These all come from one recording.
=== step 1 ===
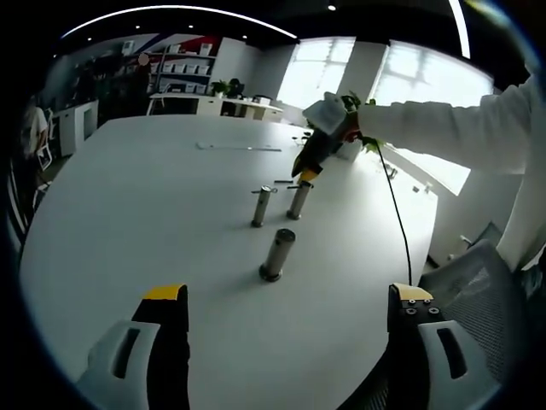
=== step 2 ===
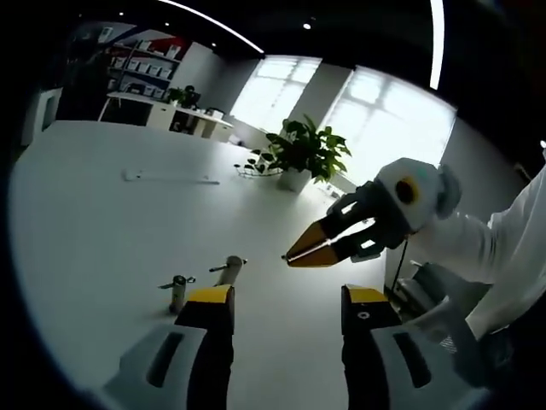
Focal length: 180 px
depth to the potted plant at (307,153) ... 77.6 centimetres
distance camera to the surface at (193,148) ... 69.3 centimetres
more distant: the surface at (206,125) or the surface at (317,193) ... the surface at (206,125)
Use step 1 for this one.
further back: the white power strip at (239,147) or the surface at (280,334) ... the white power strip at (239,147)
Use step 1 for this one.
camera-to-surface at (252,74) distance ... 429.1 centimetres
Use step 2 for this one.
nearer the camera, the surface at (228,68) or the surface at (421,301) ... the surface at (421,301)
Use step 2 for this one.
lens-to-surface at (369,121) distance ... 215.4 centimetres
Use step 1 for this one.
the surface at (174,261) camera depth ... 17.2 centimetres
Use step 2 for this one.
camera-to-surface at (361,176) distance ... 228.7 centimetres
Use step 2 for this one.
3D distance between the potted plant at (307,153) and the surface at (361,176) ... 179.5 centimetres
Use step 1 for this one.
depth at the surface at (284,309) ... 17.0 centimetres
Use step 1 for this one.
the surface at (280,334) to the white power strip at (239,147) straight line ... 50.8 centimetres
